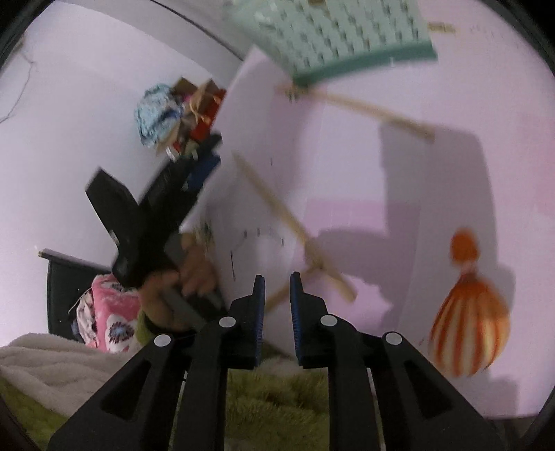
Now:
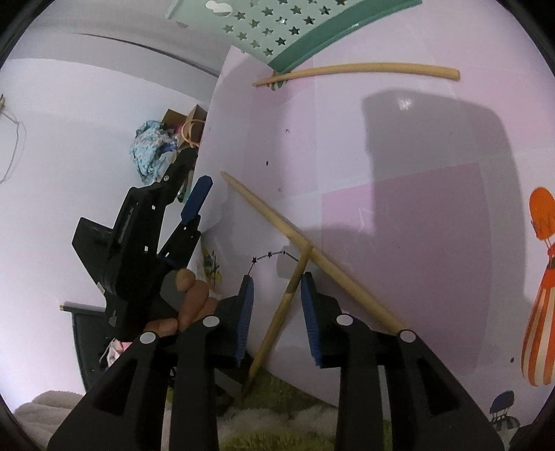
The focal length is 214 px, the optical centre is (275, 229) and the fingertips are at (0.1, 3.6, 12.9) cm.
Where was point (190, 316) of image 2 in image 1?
[188, 273]
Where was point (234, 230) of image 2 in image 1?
[236, 208]
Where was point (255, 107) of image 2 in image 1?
[272, 110]
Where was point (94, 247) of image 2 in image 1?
[110, 199]
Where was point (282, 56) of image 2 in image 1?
[305, 75]
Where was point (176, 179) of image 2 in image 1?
[201, 159]
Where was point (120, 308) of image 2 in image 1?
[133, 256]
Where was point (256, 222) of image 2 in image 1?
[257, 206]
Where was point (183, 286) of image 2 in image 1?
[186, 247]
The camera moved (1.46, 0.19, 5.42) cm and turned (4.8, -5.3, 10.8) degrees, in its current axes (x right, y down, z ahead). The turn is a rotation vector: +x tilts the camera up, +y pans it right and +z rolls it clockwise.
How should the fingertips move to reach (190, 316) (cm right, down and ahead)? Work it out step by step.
In image 1: (188, 273)
Lens distortion: too large to triangulate
Estimated depth ≈ 14.8 cm
Right of the camera ≈ -6.7 cm
Down from the camera ≈ 6.9 cm
From the fingertips = (right, down, depth) - fingertips = (-6.7, 6.9, 14.8) - (0.1, 3.6, 12.9) = (-6.8, 3.3, 1.9) cm
Would the fingertips close on that exact spot? no
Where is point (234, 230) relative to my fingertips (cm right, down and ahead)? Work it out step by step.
In image 1: (236, 208)
Lens distortion: small
With the camera's turn undone = (236, 208) rotated by (-4.8, 5.3, -10.8) degrees = (255, 232)
Shift in x = 255 - 234 = 21 px
Pixels from centre = 255 - 275 = -20 px
Depth = (focal length * move right - pixels from centre * move ahead) / shift = (214 * 1.46 - (-20) * 5.42) / 21 = (312.44 - (-108.4)) / 21 = 420.84 / 21 = 20.0 cm
Right of the camera = (x - centre x) * depth / focal length = (234 - 275) * 20.0 / 214 = -3.8 cm
Down from the camera = (y - centre y) * depth / focal length = (230 - 229) * 20.0 / 214 = 0.1 cm
From the fingertips = (right, down, depth) - fingertips = (-3.8, 0.1, 20.0) - (0.1, 3.6, 12.9) = (-3.9, -3.5, 7.1) cm
Would the fingertips close on that exact spot? no
